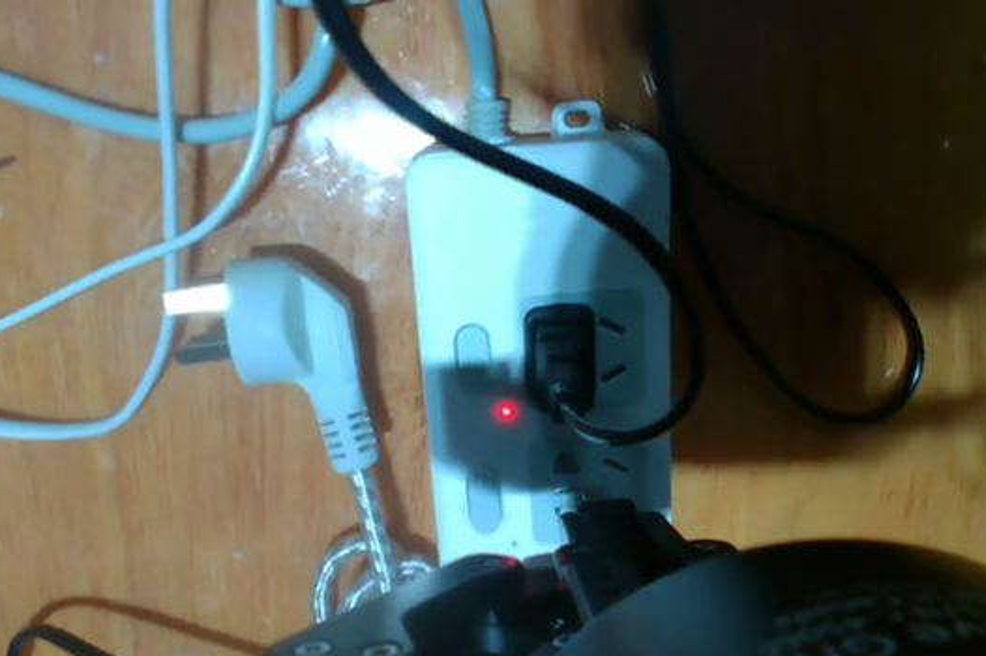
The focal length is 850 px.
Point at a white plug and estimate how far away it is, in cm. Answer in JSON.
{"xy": [289, 315], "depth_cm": 23.2}
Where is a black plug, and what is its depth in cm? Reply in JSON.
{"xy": [559, 325], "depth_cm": 22.5}
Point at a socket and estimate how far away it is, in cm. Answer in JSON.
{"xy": [514, 253], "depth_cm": 22.6}
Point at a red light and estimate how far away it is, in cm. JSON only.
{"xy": [505, 409], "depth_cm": 23.8}
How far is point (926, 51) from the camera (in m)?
0.241
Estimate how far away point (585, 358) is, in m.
0.223
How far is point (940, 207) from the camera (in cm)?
25.3
